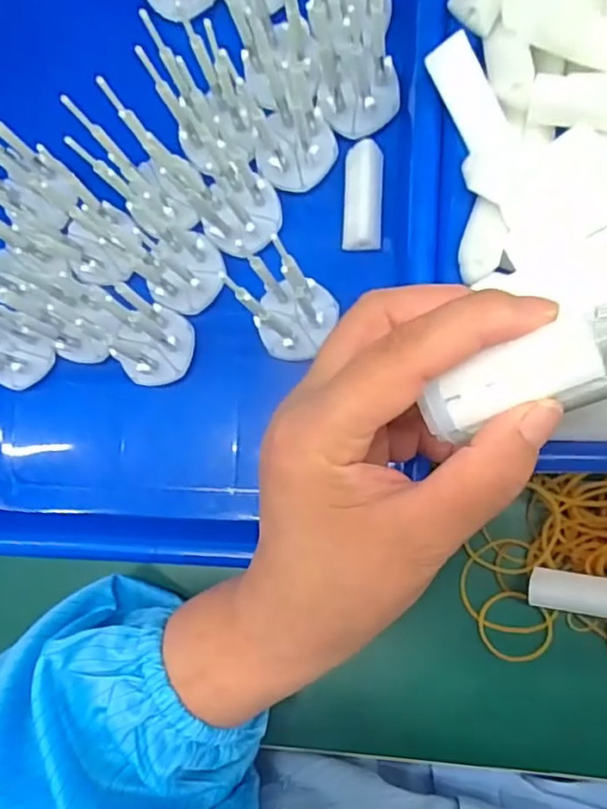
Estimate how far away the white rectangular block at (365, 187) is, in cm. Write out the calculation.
Endpoints: (364, 139), (361, 251)
Physical size ≈ 5.3 cm
Size in pixels = √((364 − 361)² + (251 − 139)²) = 112 px
Focal length ≈ 620 px
Distance from the camera = focal length × physical size ÷ size in pixels = 620 × 5.3 ÷ 112 = 29.3 cm
